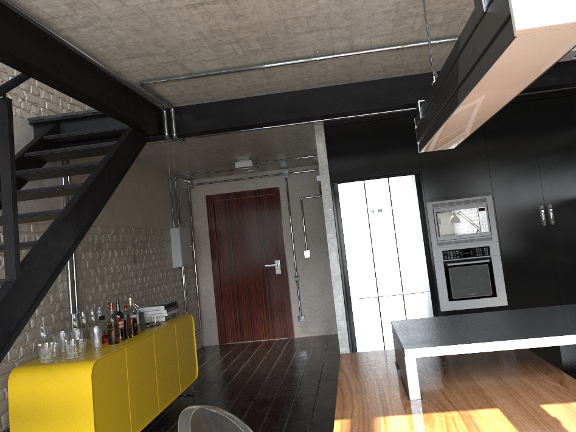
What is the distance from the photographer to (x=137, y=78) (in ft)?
10.8

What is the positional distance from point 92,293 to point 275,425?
78.2 inches

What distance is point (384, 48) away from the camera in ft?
10.3

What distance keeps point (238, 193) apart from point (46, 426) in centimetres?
505

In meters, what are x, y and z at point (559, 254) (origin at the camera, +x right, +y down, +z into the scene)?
(2.39, 0.34, 4.77)

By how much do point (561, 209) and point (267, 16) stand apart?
348cm

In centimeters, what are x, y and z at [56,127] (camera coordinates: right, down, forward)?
(-176, -67, 407)

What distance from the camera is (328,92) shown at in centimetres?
390

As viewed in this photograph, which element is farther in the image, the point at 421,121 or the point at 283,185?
the point at 283,185

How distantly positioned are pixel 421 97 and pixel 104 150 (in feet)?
7.43

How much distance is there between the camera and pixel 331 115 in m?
3.88

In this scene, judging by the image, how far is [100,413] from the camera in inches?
137

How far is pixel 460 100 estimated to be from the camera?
111cm

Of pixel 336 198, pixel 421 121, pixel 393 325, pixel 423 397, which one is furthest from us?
pixel 336 198

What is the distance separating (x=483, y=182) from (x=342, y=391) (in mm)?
3169

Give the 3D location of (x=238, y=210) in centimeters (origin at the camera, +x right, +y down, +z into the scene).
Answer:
(-76, -9, 817)

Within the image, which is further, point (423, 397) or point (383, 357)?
point (383, 357)

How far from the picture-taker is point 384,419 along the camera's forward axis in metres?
1.91

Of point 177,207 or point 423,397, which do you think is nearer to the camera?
point 423,397

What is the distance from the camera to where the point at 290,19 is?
2.63 meters

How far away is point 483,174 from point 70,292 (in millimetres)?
3709

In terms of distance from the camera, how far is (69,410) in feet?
11.1

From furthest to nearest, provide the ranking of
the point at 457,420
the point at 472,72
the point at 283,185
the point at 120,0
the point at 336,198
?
the point at 283,185 > the point at 336,198 > the point at 120,0 > the point at 457,420 > the point at 472,72
